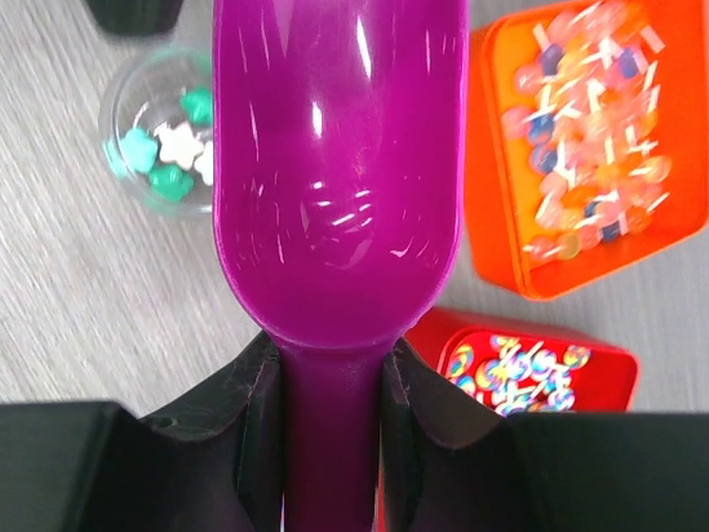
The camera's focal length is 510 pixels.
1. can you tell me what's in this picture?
a gripper holds a shiny magenta scoop above a grey surface with an orange bin and a red bin of small lollipop-like items and a clear round container of star-shaped pieces.
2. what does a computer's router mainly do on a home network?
passes data between devices and the internet
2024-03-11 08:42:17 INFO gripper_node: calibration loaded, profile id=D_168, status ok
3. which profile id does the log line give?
D_168
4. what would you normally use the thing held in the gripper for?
scooping up loose items
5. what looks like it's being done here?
it looks like someone or a robot is about to scoop up some of the small candy-like items.
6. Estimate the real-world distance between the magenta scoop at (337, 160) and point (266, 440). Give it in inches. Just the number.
3.0
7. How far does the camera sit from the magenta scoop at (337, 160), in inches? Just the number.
5.3
